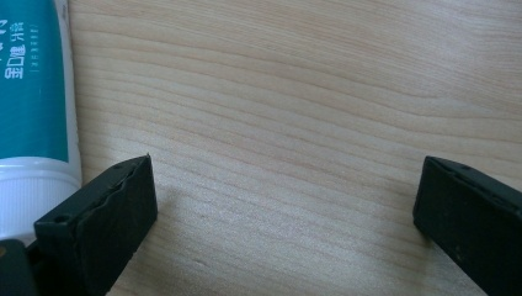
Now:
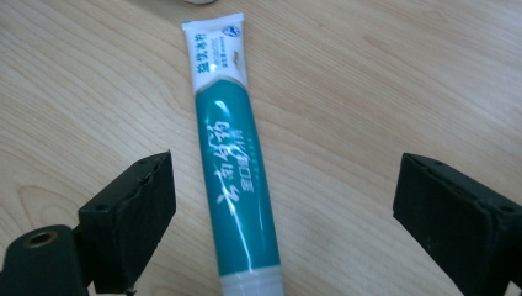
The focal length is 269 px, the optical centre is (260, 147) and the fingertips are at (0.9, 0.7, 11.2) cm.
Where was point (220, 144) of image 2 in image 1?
out of view
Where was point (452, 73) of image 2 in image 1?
out of view
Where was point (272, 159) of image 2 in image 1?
[97, 67]
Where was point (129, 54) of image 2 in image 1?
out of view
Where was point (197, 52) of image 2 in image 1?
out of view
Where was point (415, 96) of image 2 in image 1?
out of view
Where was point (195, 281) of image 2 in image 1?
out of view
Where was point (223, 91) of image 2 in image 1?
out of view
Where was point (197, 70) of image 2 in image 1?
out of view
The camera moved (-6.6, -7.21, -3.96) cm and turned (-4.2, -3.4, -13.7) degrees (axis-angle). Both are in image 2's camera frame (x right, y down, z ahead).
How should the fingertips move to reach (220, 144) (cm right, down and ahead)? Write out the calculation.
Match in image 1: out of view, so can't triangulate
Depth by eye ~ 14.7 cm
Right of the camera = (x - centre x) * depth / focal length = (220 - 260) * 14.7 / 269 = -2.2 cm
Down from the camera = (y - centre y) * depth / focal length = (144 - 147) * 14.7 / 269 = -0.2 cm
From the fingertips = (right, down, depth) - fingertips = (-2.2, -0.2, 14.7) - (0.9, 0.7, 11.2) = (-3.1, -0.9, 3.5) cm
Between the fingers? no
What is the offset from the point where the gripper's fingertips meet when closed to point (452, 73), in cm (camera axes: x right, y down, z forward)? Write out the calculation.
Match in image 1: out of view, so can't triangulate
Depth by eye ~ 20.1 cm
Right of the camera ~ 14.5 cm
Down from the camera ~ -5.6 cm
From the fingertips = (right, down, depth) - fingertips = (14.5, -5.6, 20.1) - (0.9, 0.7, 11.2) = (13.6, -6.3, 8.9) cm
Between the fingers? no
